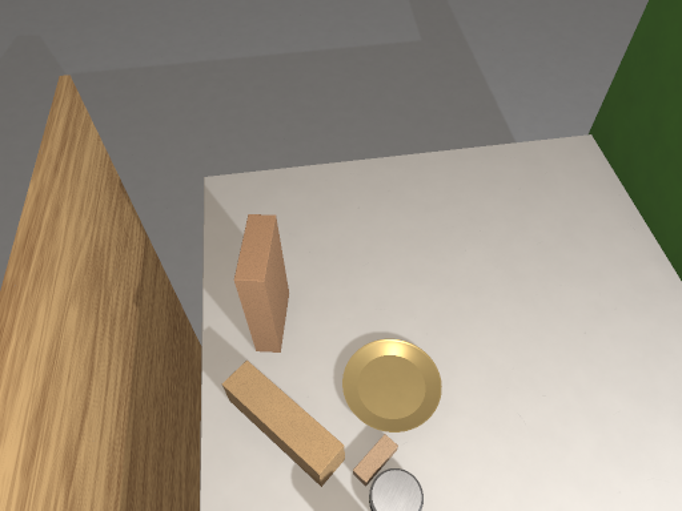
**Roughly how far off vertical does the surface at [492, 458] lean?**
around 90°

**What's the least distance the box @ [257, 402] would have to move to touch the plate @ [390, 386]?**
around 2.5 in

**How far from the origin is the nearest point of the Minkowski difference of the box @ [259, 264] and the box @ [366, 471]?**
around 9.8 in

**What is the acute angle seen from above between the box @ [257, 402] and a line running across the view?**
around 41°

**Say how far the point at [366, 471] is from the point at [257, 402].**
around 8.3 in

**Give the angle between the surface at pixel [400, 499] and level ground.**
around 0°

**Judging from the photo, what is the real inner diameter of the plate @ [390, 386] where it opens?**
around 6.9 in

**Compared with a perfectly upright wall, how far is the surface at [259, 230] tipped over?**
around 90°

